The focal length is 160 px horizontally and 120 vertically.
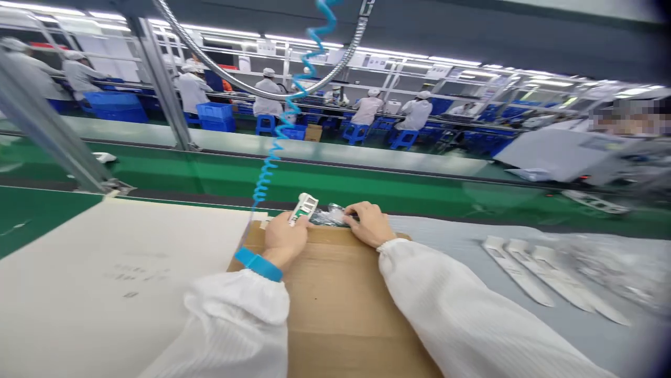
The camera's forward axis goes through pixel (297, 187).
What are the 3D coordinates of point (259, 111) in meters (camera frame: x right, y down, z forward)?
(-0.733, -1.930, 3.145)

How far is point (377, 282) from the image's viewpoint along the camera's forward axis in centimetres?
26.8

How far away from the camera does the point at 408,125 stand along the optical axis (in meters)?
3.250

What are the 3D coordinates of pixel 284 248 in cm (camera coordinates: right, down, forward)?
(-1.8, 11.3, 22.7)

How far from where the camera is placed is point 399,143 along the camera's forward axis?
11.338 ft

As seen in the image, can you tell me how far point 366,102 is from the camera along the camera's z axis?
2958mm

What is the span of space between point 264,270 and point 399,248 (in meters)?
0.210

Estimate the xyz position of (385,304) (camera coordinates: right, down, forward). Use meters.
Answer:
(0.130, 0.227, 0.240)

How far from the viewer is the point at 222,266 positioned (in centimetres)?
27.2

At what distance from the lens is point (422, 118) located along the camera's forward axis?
2.945 metres

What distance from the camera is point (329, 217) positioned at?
1.298ft

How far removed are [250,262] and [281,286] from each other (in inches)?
2.20

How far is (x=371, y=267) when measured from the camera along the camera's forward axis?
288 millimetres

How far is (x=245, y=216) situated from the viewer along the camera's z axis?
1.226ft
